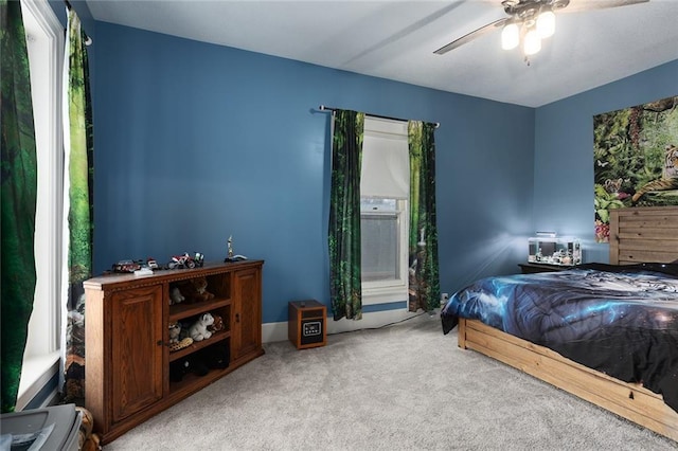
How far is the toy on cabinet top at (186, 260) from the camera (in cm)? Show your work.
Endpoints: (168, 263), (204, 261)
Physical span ≈ 24.9 cm
Span in the image = √((204 - 168)² + (263 - 261)²) = 36 px
Focal length ≈ 340 px
Distance = focal length × physical span / span in the image = 340 × 24.9 / 36 = 235.2 cm
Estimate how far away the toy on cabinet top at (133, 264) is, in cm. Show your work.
Endpoints: (111, 267), (157, 263)
Physical span ≈ 28.4 cm
Span in the image = √((157 - 111)² + (267 - 263)²) = 46 px
Distance = focal length × physical span / span in the image = 340 × 28.4 / 46 = 209.9 cm
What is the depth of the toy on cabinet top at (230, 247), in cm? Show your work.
Endpoints: (231, 235), (231, 262)
Physical span ≈ 22.8 cm
Span in the image = 262 - 235 = 27 px
Distance = focal length × physical span / span in the image = 340 × 22.8 / 27 = 287.1 cm
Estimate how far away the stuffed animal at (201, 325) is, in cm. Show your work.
Endpoints: (202, 314), (202, 340)
Physical span ≈ 18.2 cm
Span in the image = 340 - 314 = 26 px
Distance = focal length × physical span / span in the image = 340 × 18.2 / 26 = 238.0 cm
